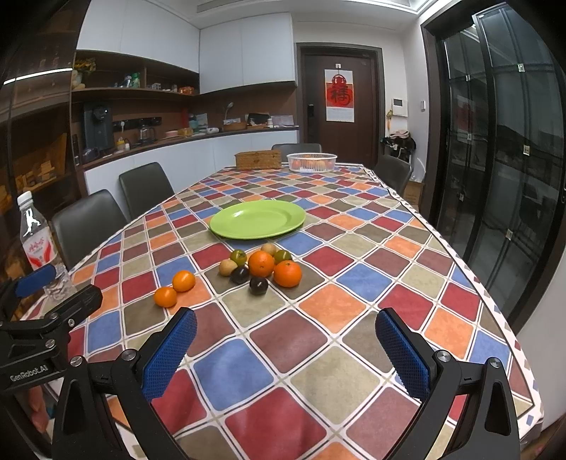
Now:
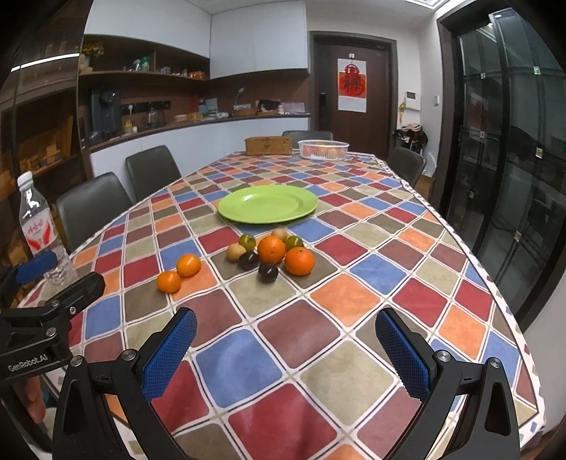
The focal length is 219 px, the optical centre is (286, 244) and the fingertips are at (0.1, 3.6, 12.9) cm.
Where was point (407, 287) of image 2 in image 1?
[393, 293]
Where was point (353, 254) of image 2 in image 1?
[339, 264]
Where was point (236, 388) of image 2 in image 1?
[231, 392]
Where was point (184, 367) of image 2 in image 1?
[182, 375]
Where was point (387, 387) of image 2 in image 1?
[373, 388]
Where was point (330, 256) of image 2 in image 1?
[317, 267]
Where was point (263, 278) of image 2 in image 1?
[254, 291]
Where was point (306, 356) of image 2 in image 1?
[295, 361]
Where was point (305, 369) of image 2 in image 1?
[294, 373]
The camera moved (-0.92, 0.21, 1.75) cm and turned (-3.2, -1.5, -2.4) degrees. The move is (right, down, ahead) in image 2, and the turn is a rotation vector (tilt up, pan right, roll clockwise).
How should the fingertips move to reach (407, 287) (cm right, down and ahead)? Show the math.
Same point in image 1: (393, 293)
Lens distortion: too large to triangulate
Depth by eye ≈ 26.3 cm
Right of the camera ≈ 16.6 cm
Down from the camera ≈ 6.0 cm
From the fingertips = (right, down, depth) − fingertips = (16.6, 6.0, 26.3) − (0.1, 3.6, 12.9) = (16.5, 2.4, 13.4) cm
If I closed now, would that point be between the fingertips? no
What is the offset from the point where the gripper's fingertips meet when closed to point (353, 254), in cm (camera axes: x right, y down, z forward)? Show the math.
Same point in image 1: (339, 264)
Lens distortion: small
Corrected for the turn = (339, 264) rotated by (3.2, 1.5, 2.4) degrees = (344, 254)
Parallax in x = 344 − 353 = -9 px, too small to triangulate
Depth by eye ≈ 33.2 cm
Right of the camera ≈ 10.5 cm
Down from the camera ≈ 1.6 cm
From the fingertips = (right, down, depth) − fingertips = (10.5, 1.6, 33.2) − (0.1, 3.6, 12.9) = (10.4, -2.0, 20.3) cm
If I closed now, would that point be between the fingertips? no
